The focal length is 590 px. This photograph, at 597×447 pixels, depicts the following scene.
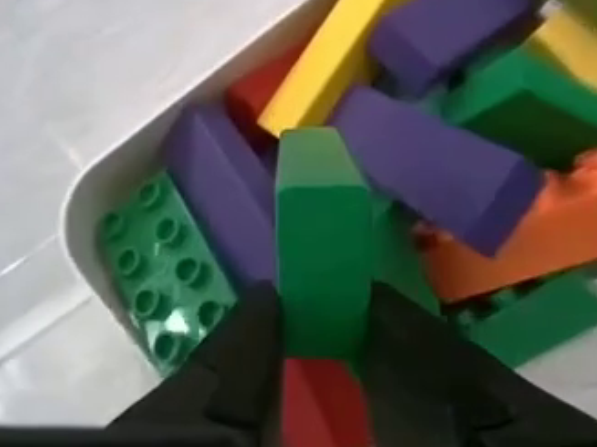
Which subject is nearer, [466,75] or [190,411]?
[190,411]

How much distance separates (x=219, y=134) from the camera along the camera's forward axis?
18.4cm

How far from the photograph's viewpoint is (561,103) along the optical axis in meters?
0.176

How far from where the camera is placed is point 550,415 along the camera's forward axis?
0.063 m

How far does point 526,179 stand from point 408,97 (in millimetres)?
59

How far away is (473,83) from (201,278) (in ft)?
0.331

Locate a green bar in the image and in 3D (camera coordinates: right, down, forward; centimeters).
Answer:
(320, 250), at (0.3, 0.4, 9.2)

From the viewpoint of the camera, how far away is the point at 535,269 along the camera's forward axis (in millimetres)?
186

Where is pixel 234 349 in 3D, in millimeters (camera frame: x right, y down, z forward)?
(-9, 16, 77)

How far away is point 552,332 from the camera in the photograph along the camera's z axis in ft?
0.624

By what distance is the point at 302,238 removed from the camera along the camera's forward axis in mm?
91

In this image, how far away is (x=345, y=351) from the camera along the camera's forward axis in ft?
0.311

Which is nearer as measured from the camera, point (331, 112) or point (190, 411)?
point (190, 411)

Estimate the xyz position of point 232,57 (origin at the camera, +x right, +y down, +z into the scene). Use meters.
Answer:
(-0.021, -0.053, 0.186)

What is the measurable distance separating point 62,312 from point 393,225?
154mm

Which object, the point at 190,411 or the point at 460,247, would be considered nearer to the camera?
the point at 190,411

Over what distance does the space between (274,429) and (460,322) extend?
134 mm

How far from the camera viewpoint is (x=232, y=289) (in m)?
0.170
